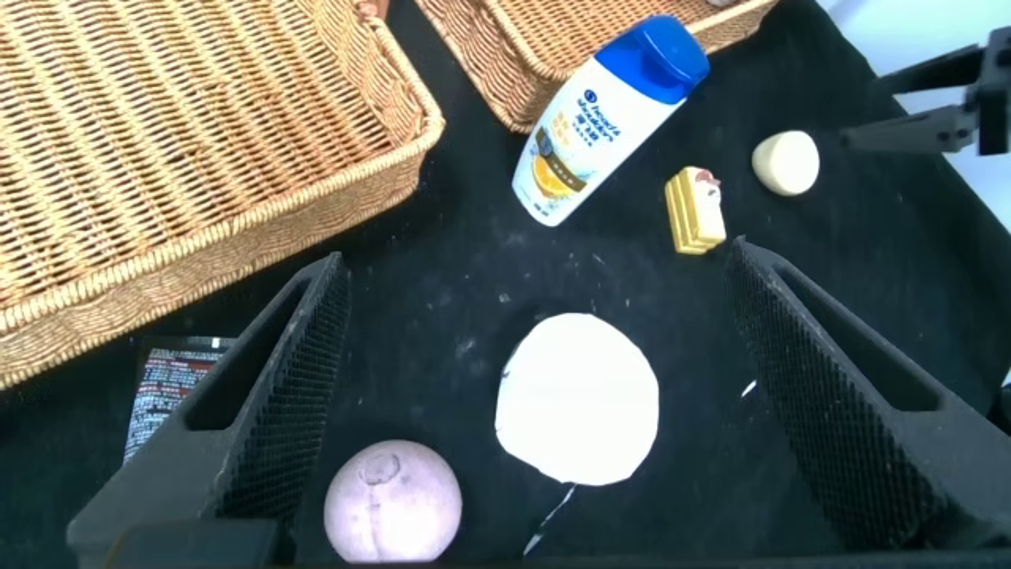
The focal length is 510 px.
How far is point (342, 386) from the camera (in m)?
0.30
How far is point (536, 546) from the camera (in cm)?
30.6
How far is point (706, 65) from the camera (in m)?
0.26
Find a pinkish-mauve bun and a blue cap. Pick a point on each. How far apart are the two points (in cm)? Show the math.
Pinkish-mauve bun: at (395, 504), depth ≈ 24.2 cm
Blue cap: at (654, 57), depth ≈ 25.7 cm
Gap in the image plane ≈ 25.4 cm
Depth gap = 25.7 - 24.2 = 1.5 cm
Distance = sqrt(gap in the image plane^2 + depth gap^2) = sqrt(25.4^2 + 1.5^2) = 25.4 cm
